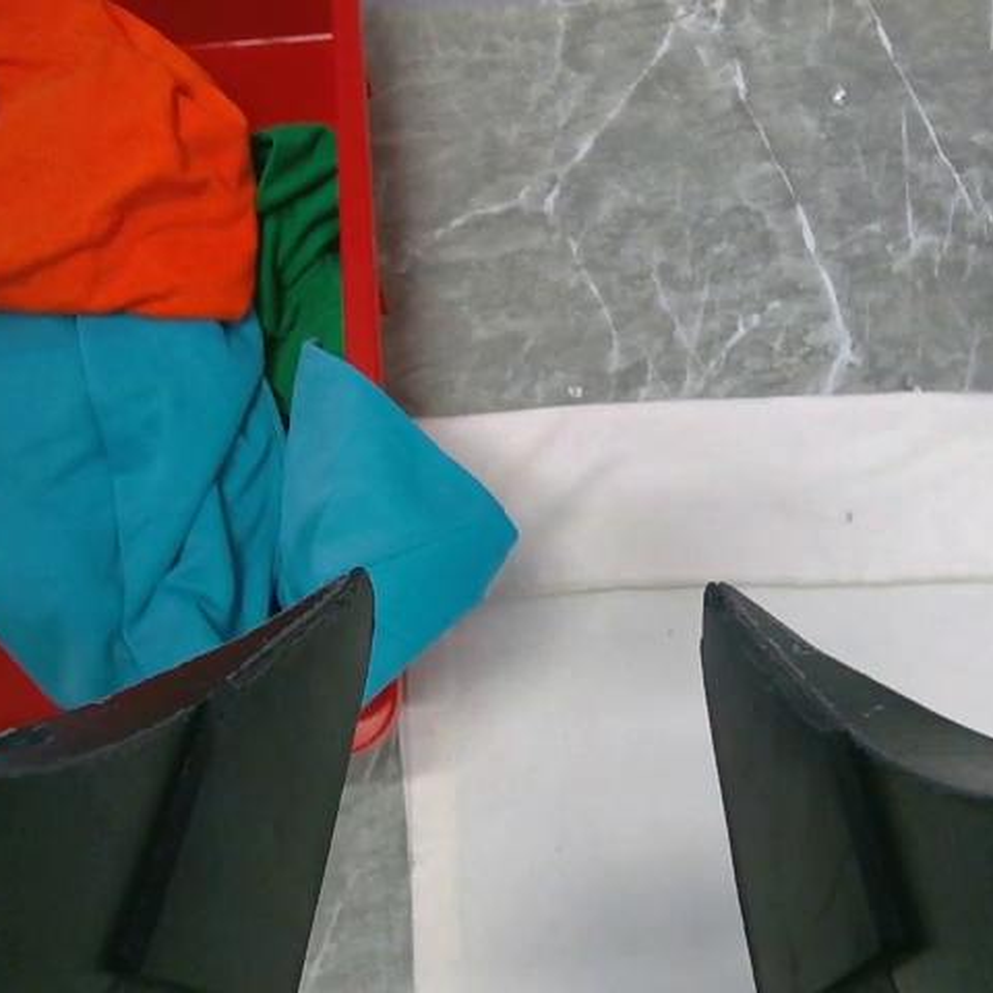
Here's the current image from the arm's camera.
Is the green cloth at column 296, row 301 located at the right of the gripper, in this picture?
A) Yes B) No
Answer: B) No
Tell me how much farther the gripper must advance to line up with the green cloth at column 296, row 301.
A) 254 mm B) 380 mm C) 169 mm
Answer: A) 254 mm
